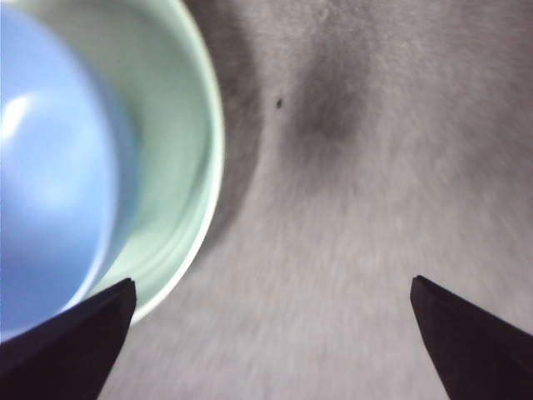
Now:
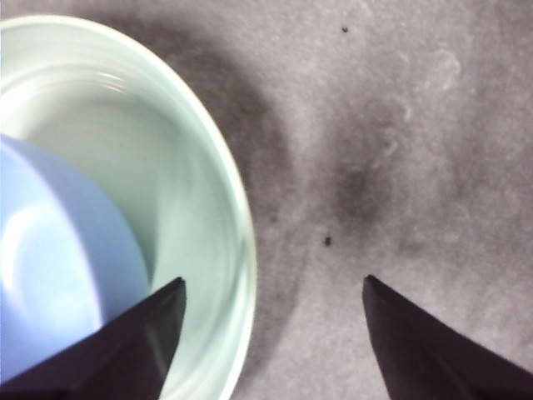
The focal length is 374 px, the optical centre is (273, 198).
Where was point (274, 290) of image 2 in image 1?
[239, 151]
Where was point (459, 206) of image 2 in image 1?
[379, 59]
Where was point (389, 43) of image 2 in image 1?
out of view
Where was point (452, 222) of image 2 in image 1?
[375, 73]
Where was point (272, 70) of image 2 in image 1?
out of view
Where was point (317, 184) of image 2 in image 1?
[268, 55]
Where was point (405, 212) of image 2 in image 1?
[339, 70]
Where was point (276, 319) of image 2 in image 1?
[242, 176]
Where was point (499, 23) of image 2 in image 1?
out of view
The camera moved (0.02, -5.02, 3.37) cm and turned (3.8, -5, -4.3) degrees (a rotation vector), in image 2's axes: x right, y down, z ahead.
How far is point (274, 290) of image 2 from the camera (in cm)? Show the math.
In image 1: (239, 151)
Lens distortion: small
Corrected for the turn = (239, 151) rotated by (-3.8, 5, 4.3) degrees = (274, 175)
Disparity in y = 175 − 290 = -115 px
Pixels from centre = 175 − 198 = -23 px
Depth = (focal length × move down − pixels from centre × move ahead) ÷ disparity = (374 × (-5.02) − (-23) × 3.37) ÷ (-115) = (-1877.48 − (-77.51)) ÷ (-115) = -1799.97 ÷ (-115) = 15.7 cm
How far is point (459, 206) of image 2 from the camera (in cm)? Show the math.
In image 1: (379, 59)
Lens distortion: small
Corrected for the turn = (379, 59) rotated by (-3.8, 5, 4.3) degrees = (422, 92)
Disparity in y = 92 − 206 = -114 px
Pixels from centre = 92 − 198 = -106 px
Depth = (focal length × move down − pixels from centre × move ahead) ÷ disparity = (374 × (-5.02) − (-106) × 3.37) ÷ (-114) = (-1877.48 − (-357.22)) ÷ (-114) = -1520.26 ÷ (-114) = 13.3 cm
